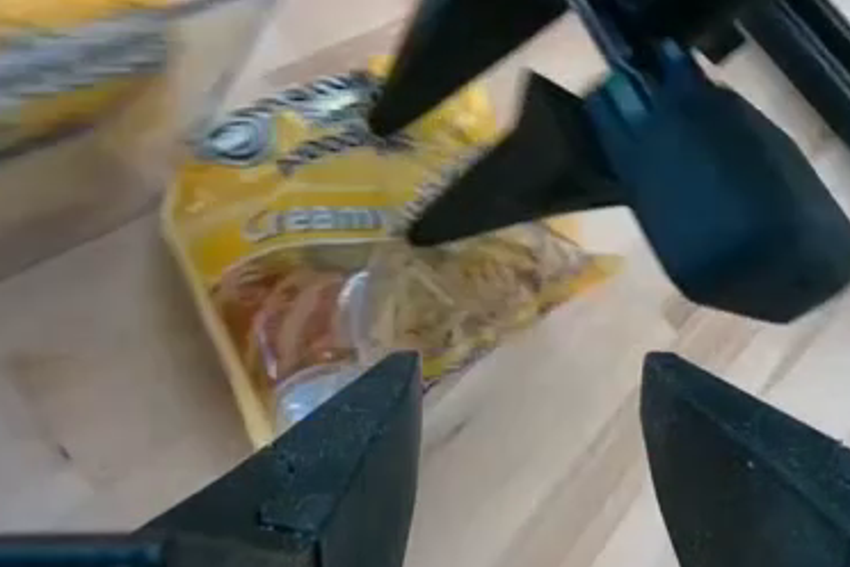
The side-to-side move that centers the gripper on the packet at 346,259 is 44 millimetres left.
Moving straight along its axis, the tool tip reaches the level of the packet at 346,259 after 100 millimetres.
